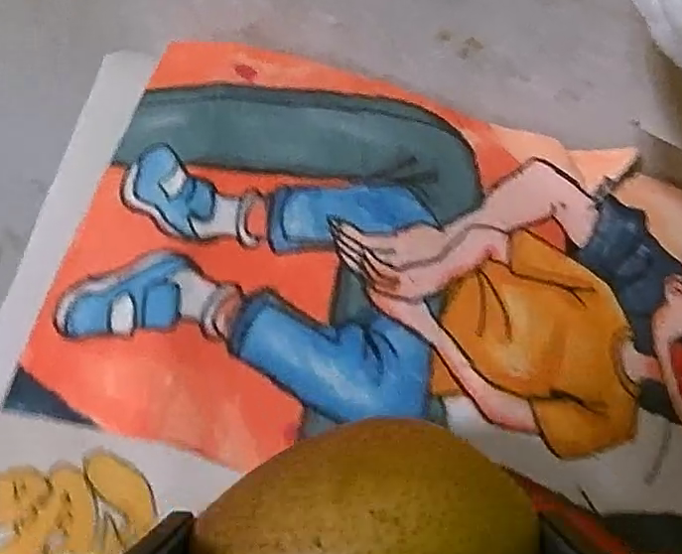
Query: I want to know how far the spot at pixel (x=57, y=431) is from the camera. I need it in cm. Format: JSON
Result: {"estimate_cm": 17.1}
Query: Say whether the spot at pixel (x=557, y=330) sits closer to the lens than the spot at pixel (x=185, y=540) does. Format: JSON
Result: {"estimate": false}
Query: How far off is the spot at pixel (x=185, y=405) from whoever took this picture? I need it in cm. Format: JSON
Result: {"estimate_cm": 18.1}
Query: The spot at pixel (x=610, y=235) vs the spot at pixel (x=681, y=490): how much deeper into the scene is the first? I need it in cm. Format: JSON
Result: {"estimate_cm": 5.0}
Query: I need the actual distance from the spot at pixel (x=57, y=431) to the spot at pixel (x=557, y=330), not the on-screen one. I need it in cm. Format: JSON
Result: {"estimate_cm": 15.2}
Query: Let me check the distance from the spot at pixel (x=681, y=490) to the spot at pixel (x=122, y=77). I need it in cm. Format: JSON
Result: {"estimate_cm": 23.4}
